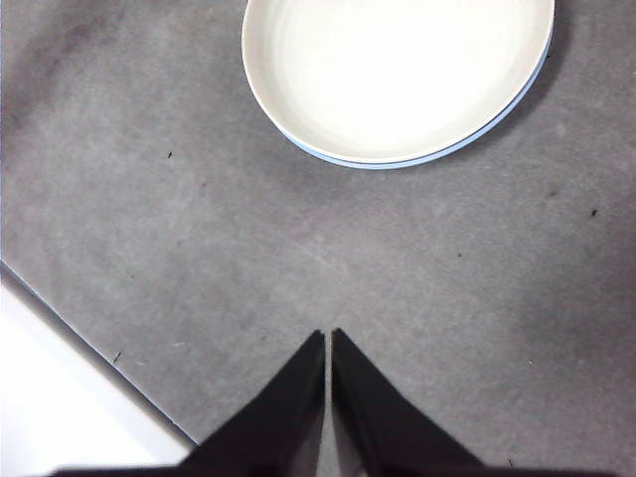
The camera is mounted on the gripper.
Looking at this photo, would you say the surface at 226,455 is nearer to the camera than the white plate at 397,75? yes
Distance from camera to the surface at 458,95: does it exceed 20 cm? yes
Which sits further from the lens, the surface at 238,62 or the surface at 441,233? the surface at 238,62
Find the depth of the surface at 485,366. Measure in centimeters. about 25.6 cm
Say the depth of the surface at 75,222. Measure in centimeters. about 36.8 cm
